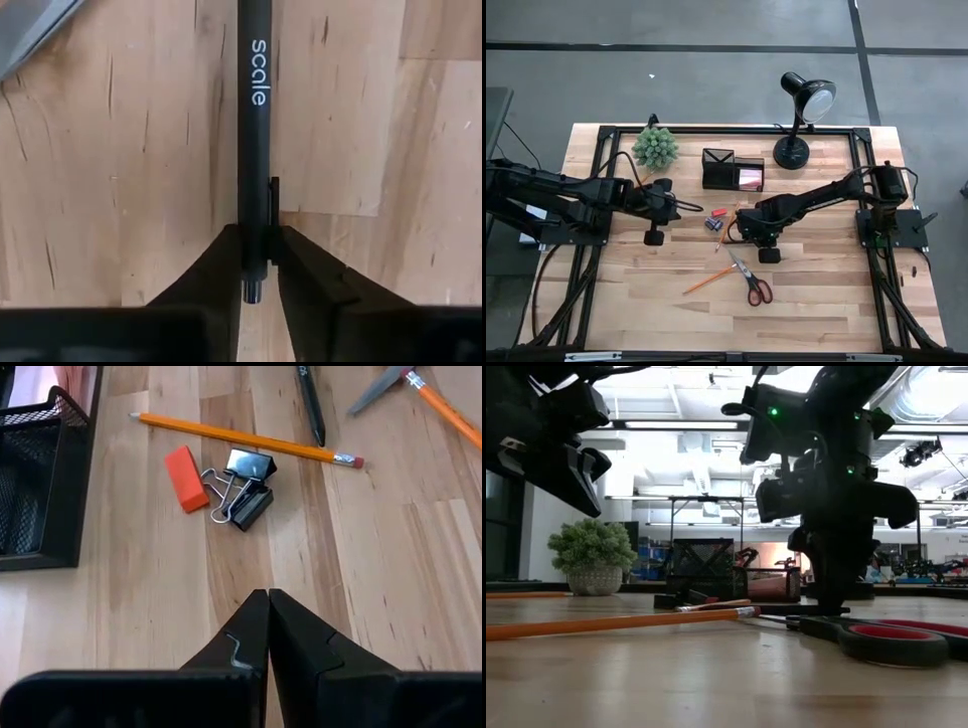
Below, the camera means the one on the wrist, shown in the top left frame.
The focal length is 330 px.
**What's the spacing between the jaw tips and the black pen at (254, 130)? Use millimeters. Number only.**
37

